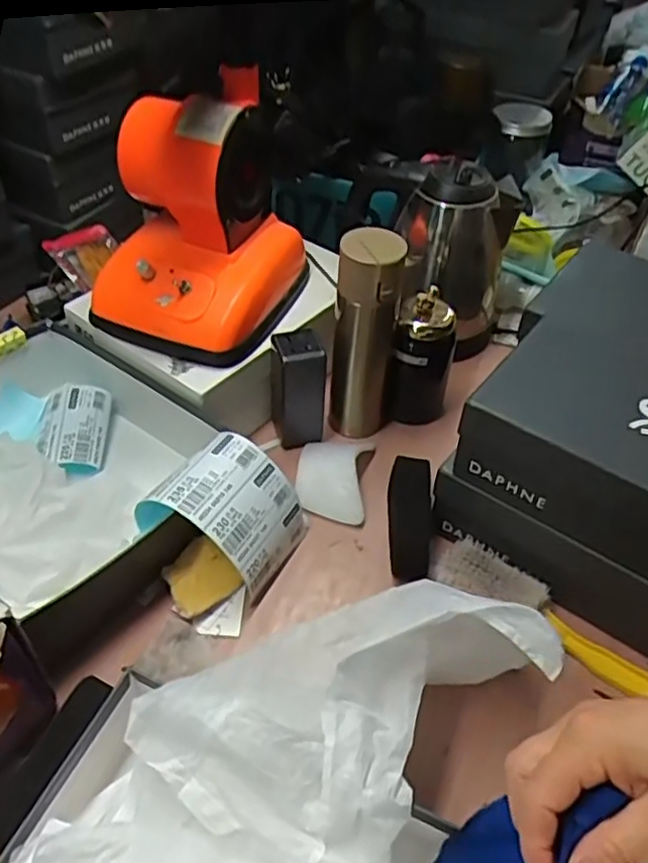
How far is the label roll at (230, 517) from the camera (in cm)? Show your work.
Endpoints: (167, 477), (283, 564)
Actual size: about 13.7 cm
Apparent size = sqrt((283 - 167)^2 + (564 - 477)^2) = 145 px
Focal length: about 680 px
Depth = focal length * actual size / apparent size = 680 * 13.7 / 145 = 64.2 cm
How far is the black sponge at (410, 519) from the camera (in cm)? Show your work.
Endpoints: (407, 456), (412, 581)
Actual size: about 12.7 cm
Apparent size = sqrt((412 - 407)^2 + (581 - 456)^2) = 125 px
Depth = focal length * actual size / apparent size = 680 * 12.7 / 125 = 69.1 cm
